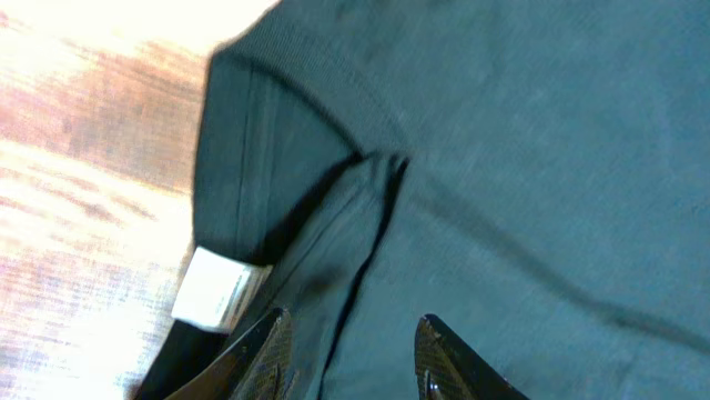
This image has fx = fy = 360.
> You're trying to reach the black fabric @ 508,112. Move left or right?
Should be right.
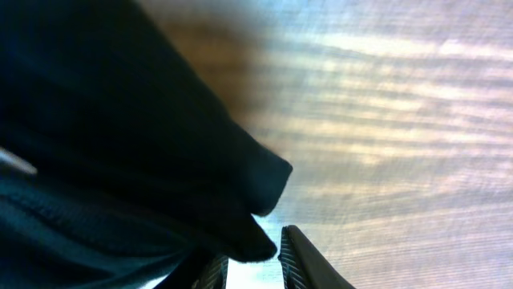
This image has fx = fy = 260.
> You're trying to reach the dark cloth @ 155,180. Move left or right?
Should be left.
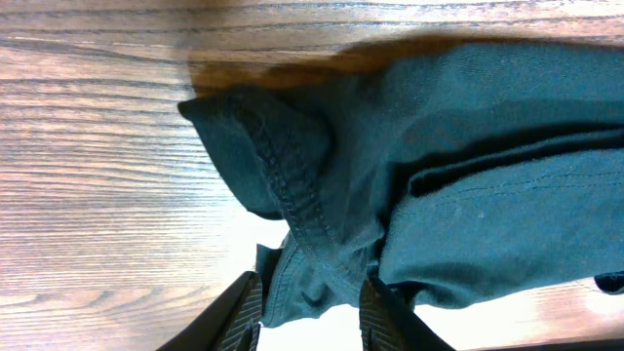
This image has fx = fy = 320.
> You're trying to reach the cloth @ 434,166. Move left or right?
Should be right.
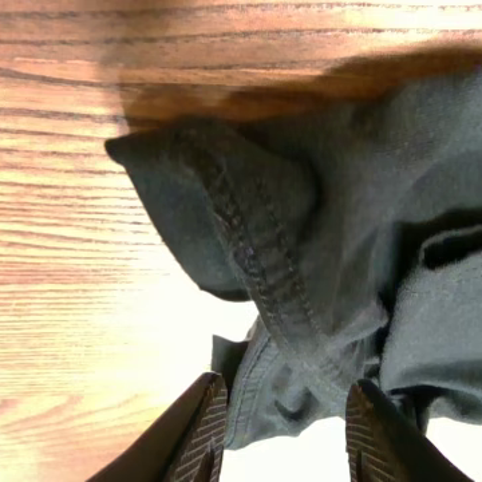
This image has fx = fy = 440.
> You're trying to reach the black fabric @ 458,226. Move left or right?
Should be right.
